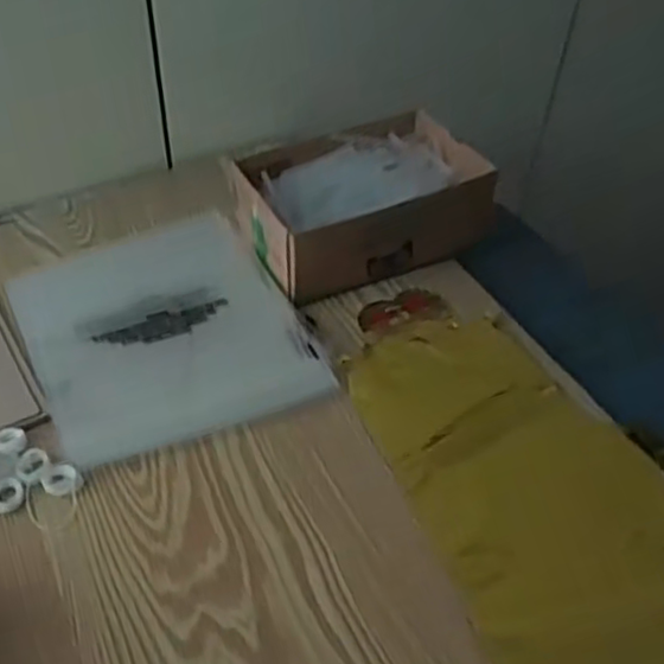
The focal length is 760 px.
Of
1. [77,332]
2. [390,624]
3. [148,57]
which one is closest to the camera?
[390,624]

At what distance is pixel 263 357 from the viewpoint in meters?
0.60

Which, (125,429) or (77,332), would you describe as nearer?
(125,429)

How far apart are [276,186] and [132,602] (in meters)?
0.40

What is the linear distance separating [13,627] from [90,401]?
0.623 feet

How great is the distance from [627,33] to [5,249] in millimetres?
922

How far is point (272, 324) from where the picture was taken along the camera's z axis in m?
0.63

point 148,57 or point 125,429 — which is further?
point 148,57

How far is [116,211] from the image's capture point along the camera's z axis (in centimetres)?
76.2

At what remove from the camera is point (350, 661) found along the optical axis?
43.5 centimetres

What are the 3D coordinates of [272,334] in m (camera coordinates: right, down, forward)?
(-0.050, 0.004, 0.620)

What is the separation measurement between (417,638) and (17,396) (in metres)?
0.35

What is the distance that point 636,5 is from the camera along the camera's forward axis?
1.21m

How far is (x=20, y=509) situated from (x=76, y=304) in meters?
0.21

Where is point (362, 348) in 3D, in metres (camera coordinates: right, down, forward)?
(0.021, 0.015, 0.627)

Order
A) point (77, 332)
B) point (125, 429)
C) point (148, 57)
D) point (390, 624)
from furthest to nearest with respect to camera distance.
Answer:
point (148, 57) → point (77, 332) → point (125, 429) → point (390, 624)

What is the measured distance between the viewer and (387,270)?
2.234 feet

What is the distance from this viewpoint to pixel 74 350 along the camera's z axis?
0.60 m

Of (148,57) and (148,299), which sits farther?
(148,57)

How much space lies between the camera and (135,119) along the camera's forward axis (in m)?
0.79

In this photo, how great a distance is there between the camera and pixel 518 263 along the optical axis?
30.63 inches

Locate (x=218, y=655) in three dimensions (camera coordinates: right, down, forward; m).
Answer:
(-0.066, 0.192, 0.428)

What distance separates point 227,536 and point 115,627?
9.6 cm
